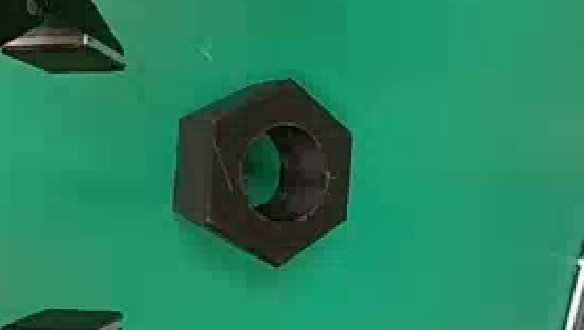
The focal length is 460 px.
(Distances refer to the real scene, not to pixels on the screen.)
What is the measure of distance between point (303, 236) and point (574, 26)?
1.299ft

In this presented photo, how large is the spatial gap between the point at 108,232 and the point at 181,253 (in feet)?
0.134

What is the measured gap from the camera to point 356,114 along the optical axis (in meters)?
0.315

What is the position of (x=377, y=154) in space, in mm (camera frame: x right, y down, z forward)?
(62, -7, 327)

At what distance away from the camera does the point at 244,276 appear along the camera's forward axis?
0.911 feet

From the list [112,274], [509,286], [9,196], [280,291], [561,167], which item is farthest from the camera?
[561,167]

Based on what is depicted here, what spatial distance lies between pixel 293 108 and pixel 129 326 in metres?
0.147

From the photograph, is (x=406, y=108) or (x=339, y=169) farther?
(x=406, y=108)

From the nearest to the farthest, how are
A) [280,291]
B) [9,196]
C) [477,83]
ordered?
[9,196] → [280,291] → [477,83]

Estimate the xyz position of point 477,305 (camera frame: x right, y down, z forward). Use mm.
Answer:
(170, 129, 397)

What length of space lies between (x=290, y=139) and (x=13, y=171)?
13.9cm

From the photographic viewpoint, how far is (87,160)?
0.235m

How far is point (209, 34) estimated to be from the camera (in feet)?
0.862

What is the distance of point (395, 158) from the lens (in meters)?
0.335

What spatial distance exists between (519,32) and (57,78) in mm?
374

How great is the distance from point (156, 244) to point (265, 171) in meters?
0.078

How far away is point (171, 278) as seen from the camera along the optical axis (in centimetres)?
25.7

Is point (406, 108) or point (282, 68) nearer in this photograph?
point (282, 68)

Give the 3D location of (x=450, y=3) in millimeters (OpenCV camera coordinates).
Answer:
(126, -128, 357)

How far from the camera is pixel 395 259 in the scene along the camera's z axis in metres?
0.340

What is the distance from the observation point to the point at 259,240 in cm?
23.0

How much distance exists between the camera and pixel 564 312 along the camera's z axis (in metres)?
0.483
